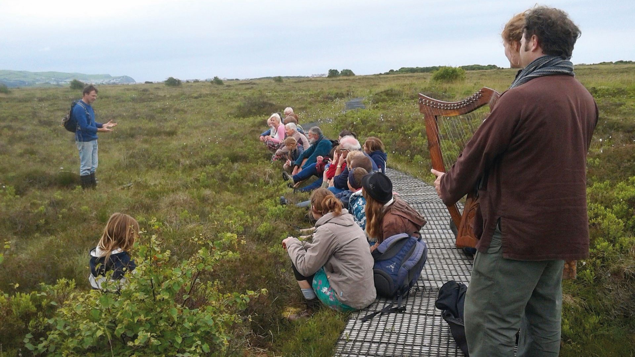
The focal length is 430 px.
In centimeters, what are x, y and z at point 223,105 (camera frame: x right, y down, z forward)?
(-542, -418, 2491)

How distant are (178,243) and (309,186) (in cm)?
310

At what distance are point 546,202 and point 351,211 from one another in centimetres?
383

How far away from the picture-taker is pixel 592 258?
167 inches

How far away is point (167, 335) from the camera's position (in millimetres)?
2352

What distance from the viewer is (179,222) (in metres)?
6.31

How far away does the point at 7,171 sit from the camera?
10398mm

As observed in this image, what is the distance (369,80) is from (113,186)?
3726 cm

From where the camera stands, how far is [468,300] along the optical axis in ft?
7.64

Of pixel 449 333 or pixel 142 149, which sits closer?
pixel 449 333

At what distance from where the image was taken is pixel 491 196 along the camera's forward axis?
2160mm

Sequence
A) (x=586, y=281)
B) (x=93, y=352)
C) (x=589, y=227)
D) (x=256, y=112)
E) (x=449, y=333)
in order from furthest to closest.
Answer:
1. (x=256, y=112)
2. (x=589, y=227)
3. (x=586, y=281)
4. (x=449, y=333)
5. (x=93, y=352)

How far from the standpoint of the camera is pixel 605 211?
527 centimetres

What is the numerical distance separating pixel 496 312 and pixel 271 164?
8.21 meters

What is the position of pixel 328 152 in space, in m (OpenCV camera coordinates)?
(0.22, -0.51, 8.52)

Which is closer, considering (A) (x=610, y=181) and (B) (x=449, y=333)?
(B) (x=449, y=333)

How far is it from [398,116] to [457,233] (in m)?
10.3

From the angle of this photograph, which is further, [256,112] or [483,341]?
[256,112]

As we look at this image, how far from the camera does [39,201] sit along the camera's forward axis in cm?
759

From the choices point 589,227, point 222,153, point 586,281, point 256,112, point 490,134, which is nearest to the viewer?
point 490,134

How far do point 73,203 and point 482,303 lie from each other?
7290 mm

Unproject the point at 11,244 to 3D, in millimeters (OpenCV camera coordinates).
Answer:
(-4126, 895, 5859)

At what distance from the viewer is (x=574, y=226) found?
6.64 ft
